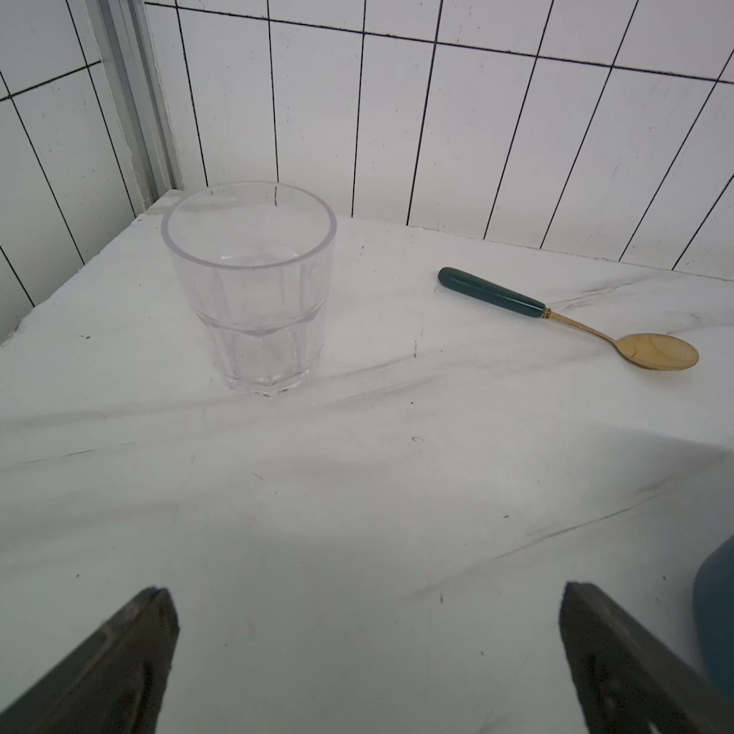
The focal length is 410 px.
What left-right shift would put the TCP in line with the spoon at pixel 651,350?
20.8 cm right
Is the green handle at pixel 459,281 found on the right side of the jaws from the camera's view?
Yes
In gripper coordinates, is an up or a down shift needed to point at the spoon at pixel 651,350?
Down
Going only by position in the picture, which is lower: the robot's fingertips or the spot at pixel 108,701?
The spot at pixel 108,701
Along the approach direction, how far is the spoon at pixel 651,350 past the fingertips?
20.1 cm
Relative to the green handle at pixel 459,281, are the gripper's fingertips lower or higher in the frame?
Lower
